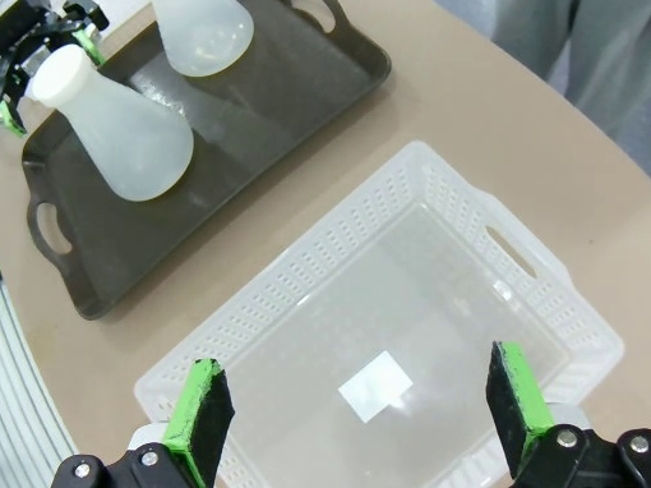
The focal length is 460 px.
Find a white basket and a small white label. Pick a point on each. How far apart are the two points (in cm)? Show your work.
White basket: at (414, 216), depth ~ 39.6 cm
Small white label: at (379, 385), depth ~ 36.3 cm
Gap across the image ~ 14.2 cm
Depth gap = 39.6 - 36.3 = 3.3 cm
Total distance = sqrt(gap across the image**2 + depth gap**2) = sqrt(14.2**2 + 3.3**2) = 14.6 cm
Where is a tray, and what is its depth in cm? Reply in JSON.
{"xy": [303, 73], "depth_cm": 45.6}
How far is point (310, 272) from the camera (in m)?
0.370
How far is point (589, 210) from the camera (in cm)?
37.3
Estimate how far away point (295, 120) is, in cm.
44.1
